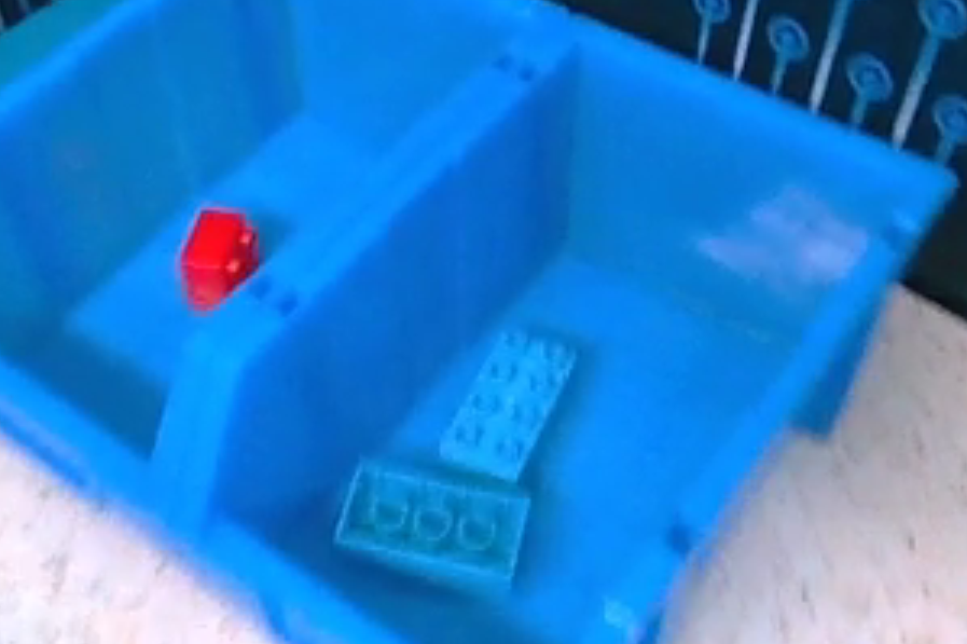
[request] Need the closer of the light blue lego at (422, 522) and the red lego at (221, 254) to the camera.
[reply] The light blue lego.
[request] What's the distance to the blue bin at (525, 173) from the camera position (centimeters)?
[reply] 48.7 cm.
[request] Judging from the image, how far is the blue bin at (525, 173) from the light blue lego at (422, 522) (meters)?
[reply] 0.140 m.
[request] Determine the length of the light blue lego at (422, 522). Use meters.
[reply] 0.064 m.
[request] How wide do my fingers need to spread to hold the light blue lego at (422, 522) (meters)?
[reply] 0.038 m.
